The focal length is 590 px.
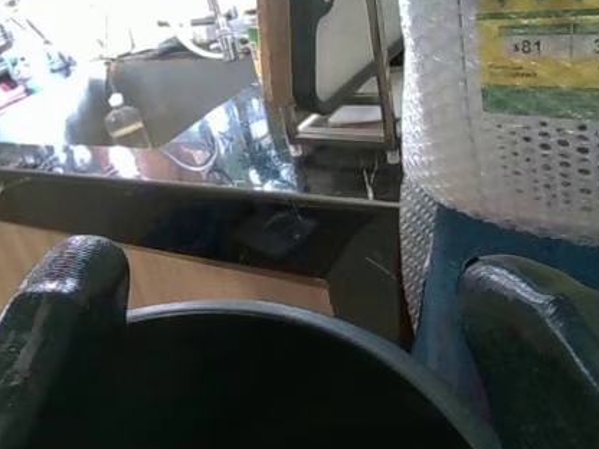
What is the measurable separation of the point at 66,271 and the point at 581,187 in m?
0.244

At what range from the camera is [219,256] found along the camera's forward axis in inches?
23.62

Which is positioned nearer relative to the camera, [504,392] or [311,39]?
[504,392]

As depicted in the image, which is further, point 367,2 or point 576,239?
point 367,2

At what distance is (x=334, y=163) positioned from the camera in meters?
0.547

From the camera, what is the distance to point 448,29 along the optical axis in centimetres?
26.3

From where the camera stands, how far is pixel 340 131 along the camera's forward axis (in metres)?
0.581

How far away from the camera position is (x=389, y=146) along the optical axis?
54.2 cm

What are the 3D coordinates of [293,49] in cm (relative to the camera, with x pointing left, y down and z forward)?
(0.6, -13.7, 45.4)

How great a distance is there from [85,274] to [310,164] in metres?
0.482

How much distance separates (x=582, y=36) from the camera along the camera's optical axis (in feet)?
0.743

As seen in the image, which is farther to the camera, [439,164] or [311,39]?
[311,39]

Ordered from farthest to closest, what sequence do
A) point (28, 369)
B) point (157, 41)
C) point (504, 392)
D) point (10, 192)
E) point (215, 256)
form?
point (157, 41) > point (10, 192) > point (215, 256) > point (504, 392) > point (28, 369)

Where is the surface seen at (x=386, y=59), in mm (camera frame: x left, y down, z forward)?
(-75, -144, 513)

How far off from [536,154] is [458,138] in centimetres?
4.1

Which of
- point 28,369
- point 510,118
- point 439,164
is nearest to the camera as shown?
point 28,369

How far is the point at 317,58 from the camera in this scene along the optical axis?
1.511 feet

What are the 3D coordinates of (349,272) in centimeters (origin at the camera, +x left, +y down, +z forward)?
(-4.3, 4.2, 52.1)

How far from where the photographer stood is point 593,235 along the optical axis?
10.82 inches

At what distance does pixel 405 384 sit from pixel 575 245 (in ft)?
0.412

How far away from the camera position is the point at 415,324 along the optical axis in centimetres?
50.2

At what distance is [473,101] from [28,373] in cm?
25.0

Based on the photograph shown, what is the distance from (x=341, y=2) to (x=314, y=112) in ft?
0.295
